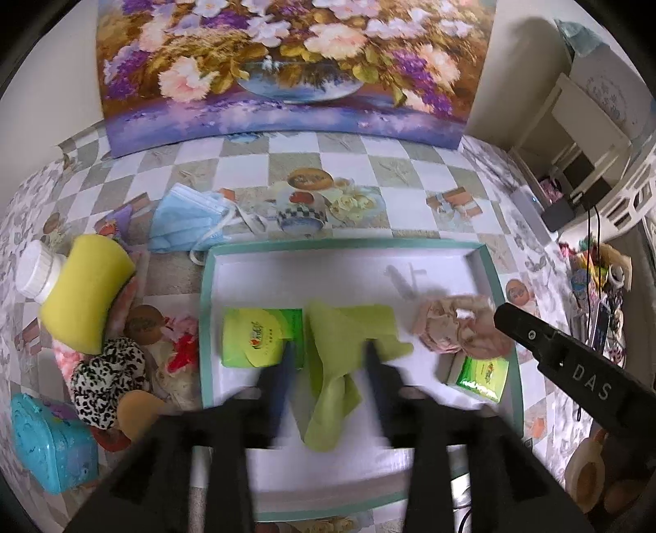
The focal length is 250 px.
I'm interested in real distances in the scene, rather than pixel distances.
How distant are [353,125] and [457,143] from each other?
7.52 inches

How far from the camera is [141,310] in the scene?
0.640 ft

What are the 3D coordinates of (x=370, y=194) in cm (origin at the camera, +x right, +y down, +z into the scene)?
(5.2, -10.4, 28.2)

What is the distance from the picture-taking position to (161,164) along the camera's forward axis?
10.39 inches

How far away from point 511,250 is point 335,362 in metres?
0.317

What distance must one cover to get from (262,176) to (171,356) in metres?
0.217

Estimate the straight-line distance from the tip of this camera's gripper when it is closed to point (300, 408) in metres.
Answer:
0.091

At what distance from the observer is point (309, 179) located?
0.278 metres

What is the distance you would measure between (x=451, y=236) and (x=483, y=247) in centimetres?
4.4

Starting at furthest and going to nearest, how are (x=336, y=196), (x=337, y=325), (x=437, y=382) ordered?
(x=336, y=196) → (x=437, y=382) → (x=337, y=325)

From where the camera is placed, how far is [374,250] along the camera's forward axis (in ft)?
0.788

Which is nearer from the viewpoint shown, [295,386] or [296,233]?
[295,386]

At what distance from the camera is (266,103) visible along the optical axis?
270 mm

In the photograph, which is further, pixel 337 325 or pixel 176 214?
pixel 176 214

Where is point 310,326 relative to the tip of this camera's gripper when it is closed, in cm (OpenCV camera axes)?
(-1.2, 0.1, 6.3)

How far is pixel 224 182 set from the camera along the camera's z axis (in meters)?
0.262

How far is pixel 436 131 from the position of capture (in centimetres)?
33.0

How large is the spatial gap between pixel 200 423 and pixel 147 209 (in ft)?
0.904

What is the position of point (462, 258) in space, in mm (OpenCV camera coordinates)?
(161, -27, 267)

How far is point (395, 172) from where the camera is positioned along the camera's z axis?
0.304 m

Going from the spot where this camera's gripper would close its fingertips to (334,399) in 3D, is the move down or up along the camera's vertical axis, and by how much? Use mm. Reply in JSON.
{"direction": "down", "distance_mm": 43}

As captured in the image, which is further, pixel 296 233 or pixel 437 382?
pixel 296 233

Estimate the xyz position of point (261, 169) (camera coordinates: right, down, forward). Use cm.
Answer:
(-7.8, -13.4, 27.5)

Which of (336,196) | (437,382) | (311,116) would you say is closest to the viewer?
(437,382)

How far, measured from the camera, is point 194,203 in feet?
0.729

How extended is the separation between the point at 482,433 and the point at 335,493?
175mm

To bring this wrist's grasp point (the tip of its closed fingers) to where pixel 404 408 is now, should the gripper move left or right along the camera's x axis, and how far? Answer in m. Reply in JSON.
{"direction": "right", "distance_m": 0.027}
